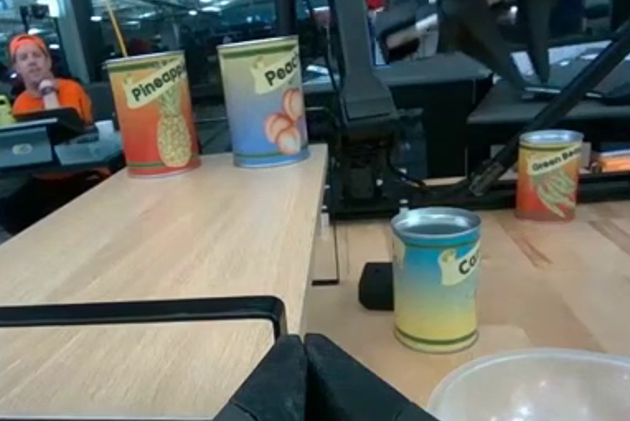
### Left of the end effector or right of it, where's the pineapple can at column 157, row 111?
Left, that's it.

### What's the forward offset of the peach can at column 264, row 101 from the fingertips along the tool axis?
0.350 m in the pointing direction.

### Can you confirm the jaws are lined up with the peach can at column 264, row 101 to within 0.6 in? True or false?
false

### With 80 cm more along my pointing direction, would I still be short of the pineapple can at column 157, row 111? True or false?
false

